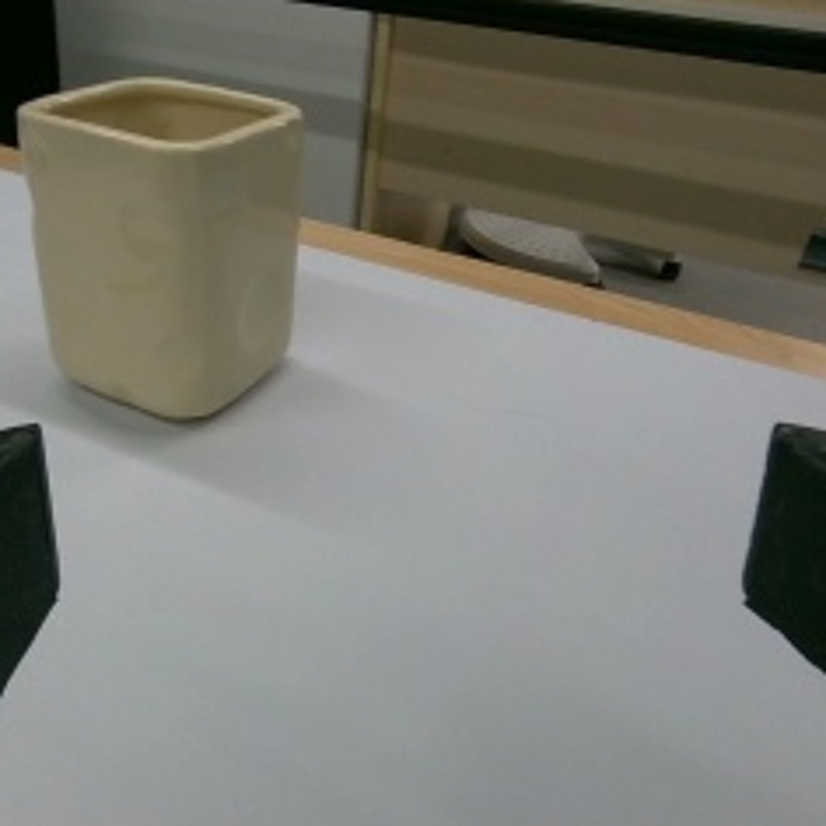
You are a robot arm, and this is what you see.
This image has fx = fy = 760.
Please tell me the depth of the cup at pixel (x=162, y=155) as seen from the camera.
23.0 centimetres

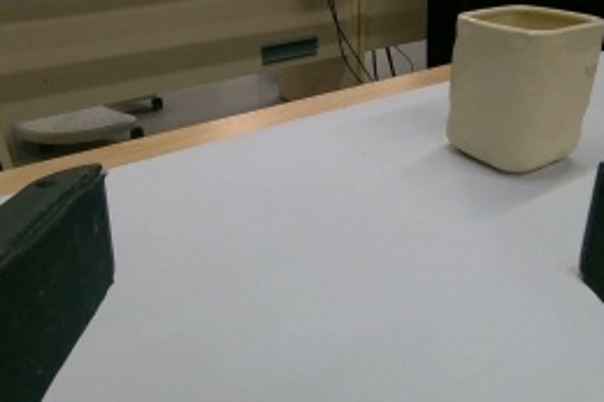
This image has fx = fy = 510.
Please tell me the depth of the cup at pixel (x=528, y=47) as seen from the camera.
32.7 centimetres

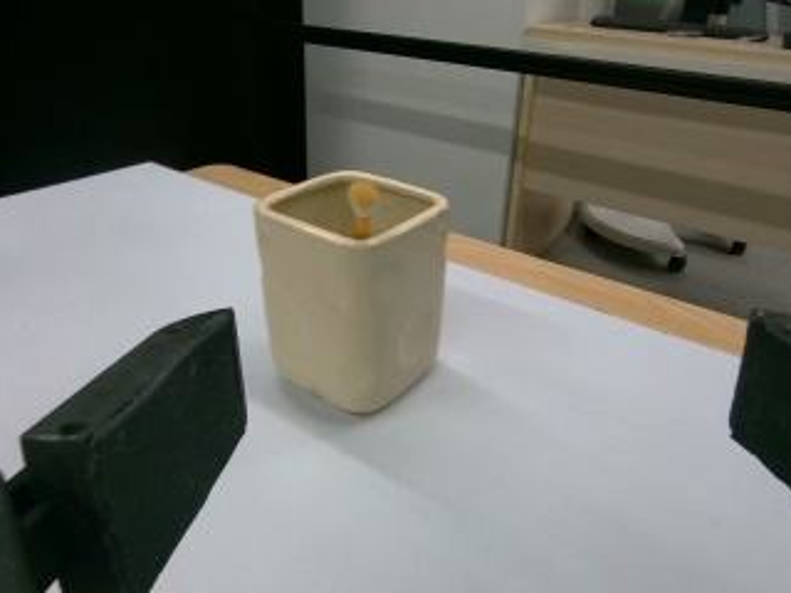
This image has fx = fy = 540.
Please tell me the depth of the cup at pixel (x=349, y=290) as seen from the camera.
24.4 centimetres

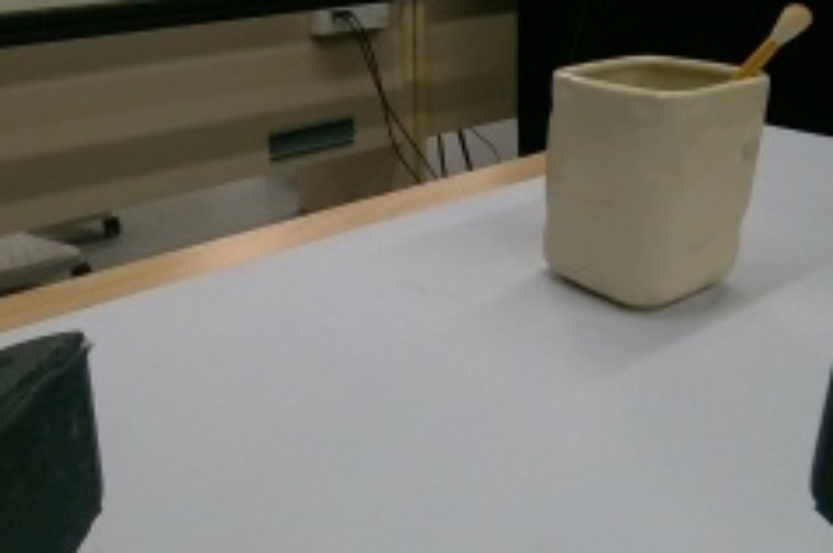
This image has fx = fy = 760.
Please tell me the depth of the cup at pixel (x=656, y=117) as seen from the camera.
32.8 centimetres

